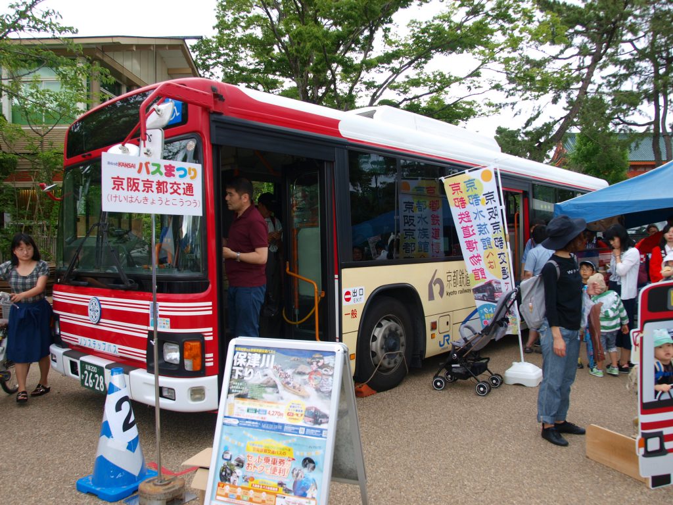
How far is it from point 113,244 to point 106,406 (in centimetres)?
148

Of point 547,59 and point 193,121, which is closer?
point 193,121

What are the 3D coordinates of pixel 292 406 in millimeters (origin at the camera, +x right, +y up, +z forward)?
(-232, -814, 2686)

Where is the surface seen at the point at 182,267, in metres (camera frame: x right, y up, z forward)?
(-1.18, -0.12, 3.87)

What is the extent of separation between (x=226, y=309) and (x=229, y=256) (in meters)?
0.84

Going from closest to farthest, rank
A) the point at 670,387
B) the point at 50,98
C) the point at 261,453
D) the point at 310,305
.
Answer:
the point at 261,453 → the point at 670,387 → the point at 310,305 → the point at 50,98

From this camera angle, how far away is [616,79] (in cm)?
2061

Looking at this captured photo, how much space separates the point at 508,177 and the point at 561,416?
405cm

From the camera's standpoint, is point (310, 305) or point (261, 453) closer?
point (261, 453)

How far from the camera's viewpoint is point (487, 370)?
18.1ft

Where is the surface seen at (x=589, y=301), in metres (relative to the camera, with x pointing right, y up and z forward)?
(3.13, -0.61, 6.26)

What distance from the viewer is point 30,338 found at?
5090 mm

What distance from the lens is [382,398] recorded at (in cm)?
524

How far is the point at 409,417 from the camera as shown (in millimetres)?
4707

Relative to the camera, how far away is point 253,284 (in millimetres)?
4477

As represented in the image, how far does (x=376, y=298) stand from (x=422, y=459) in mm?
1869

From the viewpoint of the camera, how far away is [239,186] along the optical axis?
179 inches

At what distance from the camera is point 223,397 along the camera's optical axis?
2830 mm

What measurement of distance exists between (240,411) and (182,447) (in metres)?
1.66

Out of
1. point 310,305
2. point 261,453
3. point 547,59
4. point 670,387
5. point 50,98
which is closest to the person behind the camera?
point 261,453

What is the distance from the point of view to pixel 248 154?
573 cm

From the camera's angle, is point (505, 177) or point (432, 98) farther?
point (432, 98)

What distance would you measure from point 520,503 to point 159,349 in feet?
8.97
